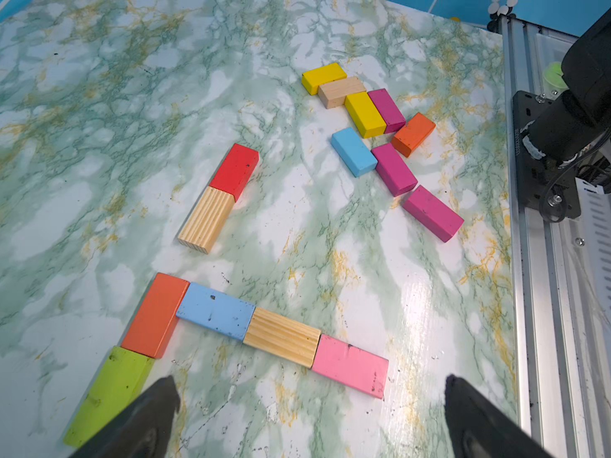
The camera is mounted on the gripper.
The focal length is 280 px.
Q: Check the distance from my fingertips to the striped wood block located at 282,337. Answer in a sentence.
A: The distance separating the striped wood block located at 282,337 from the fingertips is 14.3 cm.
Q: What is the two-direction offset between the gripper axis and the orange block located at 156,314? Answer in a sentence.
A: To line the gripper up with the orange block located at 156,314 in its own frame, it should move 12.1 cm left and 7.0 cm down.
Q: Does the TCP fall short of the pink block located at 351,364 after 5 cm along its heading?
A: yes
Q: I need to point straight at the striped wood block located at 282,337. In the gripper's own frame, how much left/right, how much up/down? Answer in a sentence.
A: To center the striped wood block located at 282,337 on the tool axis, the gripper moves 1.8 cm left and 8.9 cm down.
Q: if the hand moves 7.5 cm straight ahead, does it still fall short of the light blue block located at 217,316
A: yes
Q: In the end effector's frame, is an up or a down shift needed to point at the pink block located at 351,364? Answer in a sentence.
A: In gripper coordinates, pointing straight at the pink block located at 351,364 requires the gripper to move down.
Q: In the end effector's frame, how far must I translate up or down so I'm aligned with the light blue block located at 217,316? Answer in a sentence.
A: The TCP, moving up or down in the end effector's frame to center on the light blue block located at 217,316, needs to go 7.5 cm down.
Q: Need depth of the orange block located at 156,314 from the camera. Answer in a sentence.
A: The distance between the lens and the orange block located at 156,314 is 22.9 cm.
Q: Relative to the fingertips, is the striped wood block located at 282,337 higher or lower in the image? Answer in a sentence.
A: The striped wood block located at 282,337 is higher in the image.
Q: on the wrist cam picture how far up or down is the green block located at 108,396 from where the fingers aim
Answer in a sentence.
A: On the wrist cam picture, the green block located at 108,396 is away from where the fingers aim, vertically, by 10.1 cm down.
